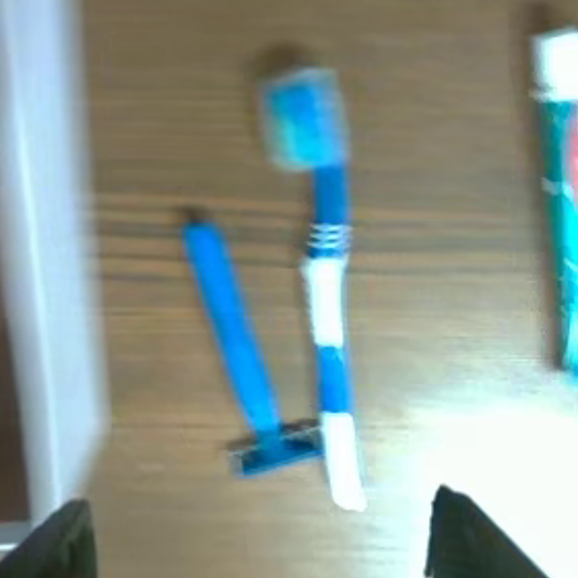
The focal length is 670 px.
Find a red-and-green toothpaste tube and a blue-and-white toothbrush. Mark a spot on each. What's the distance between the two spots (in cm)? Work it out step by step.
Red-and-green toothpaste tube: at (576, 89), depth ≈ 25.5 cm
Blue-and-white toothbrush: at (300, 95), depth ≈ 25.7 cm
Offset in the image plane ≈ 10.6 cm
Depth offset = 25.7 − 25.5 = 0.2 cm
Total distance = √(offset in the image plane² + depth offset²) = √(10.6² + 0.2²) = 10.6 cm
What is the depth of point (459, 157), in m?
0.274
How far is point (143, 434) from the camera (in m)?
0.303
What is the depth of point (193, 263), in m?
0.283
